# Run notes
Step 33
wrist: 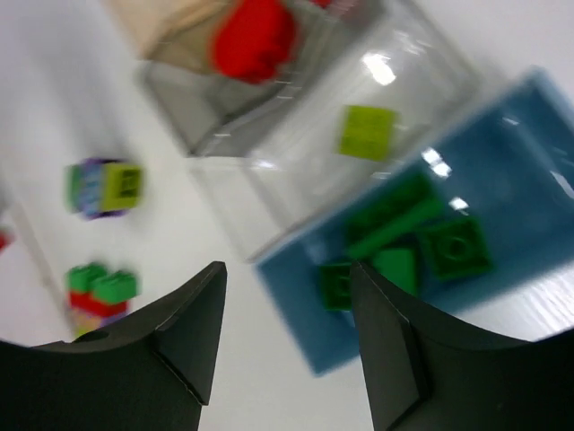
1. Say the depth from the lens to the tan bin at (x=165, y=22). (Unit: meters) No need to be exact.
~0.24 m.
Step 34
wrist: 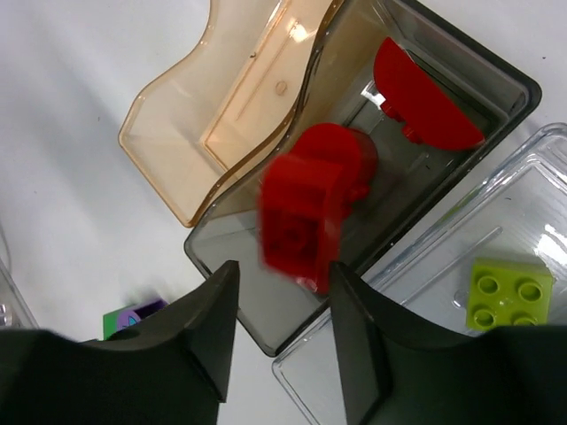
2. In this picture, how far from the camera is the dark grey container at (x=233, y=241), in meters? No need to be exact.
~0.22 m.
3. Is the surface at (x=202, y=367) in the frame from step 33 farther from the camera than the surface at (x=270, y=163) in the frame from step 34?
No.
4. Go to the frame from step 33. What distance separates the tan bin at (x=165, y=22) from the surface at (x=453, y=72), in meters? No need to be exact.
~0.19 m.
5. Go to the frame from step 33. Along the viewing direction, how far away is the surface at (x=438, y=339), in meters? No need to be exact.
~0.07 m.
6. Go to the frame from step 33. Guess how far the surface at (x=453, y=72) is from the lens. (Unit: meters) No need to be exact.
~0.22 m.
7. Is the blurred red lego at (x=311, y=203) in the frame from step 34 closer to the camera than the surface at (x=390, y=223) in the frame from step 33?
Yes.
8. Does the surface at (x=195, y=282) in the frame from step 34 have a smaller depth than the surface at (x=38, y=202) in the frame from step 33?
Yes.
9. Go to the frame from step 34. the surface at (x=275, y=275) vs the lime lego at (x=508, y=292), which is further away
The surface at (x=275, y=275).
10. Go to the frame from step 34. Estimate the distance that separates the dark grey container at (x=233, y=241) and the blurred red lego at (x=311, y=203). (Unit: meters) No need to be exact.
~0.07 m.
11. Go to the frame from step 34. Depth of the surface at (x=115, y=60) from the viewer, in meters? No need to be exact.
~0.30 m.
